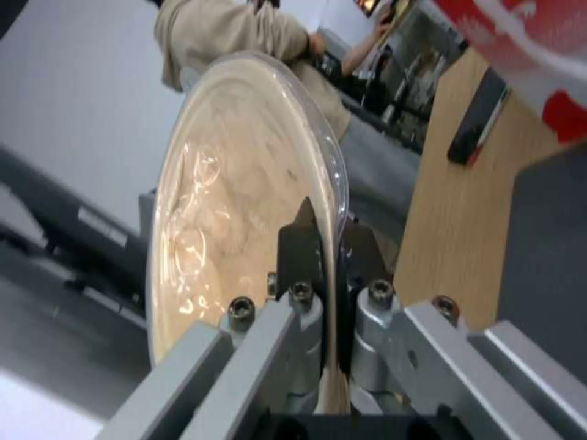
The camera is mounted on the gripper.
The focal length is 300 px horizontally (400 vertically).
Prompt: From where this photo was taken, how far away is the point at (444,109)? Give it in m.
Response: 0.732

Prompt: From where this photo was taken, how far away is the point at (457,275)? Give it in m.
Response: 0.498

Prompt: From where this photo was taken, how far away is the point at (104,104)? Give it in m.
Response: 2.686

